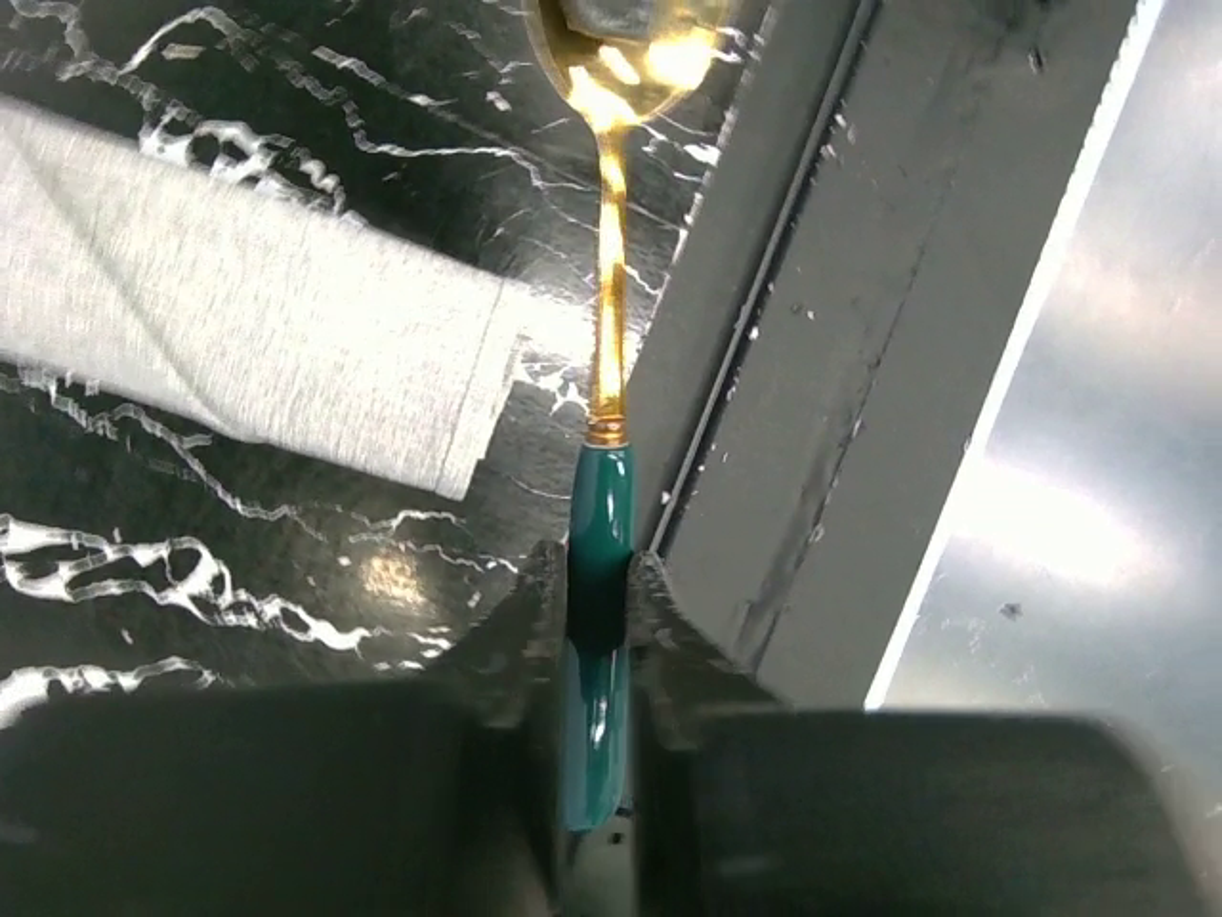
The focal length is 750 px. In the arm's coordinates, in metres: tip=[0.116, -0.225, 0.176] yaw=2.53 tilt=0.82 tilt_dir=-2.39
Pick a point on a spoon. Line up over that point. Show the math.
Spoon: at (621, 65)
Where the gripper would land: (604, 562)
Error right in the picture ≈ -0.003 m
Error up in the picture ≈ 0.087 m
Picture right, in the arm's axes = (cos(yaw), sin(yaw)) = (cos(2.53), sin(2.53)) = (-0.819, 0.574)
Picture up, in the arm's axes = (-sin(yaw), cos(yaw)) = (-0.574, -0.819)
Move = error right · picture right + error up · picture up = -0.003 · (-0.819, 0.574) + 0.087 · (-0.574, -0.819) = (-0.047, -0.073) m
New position = tip + move = (0.116, -0.225) + (-0.047, -0.073) = (0.069, -0.298) m
Distance to move = √((-0.047)² + (-0.073)²) = 0.087 m
Already lined up (within 0.02 m)? 0.087 ≥ 0.02, so no
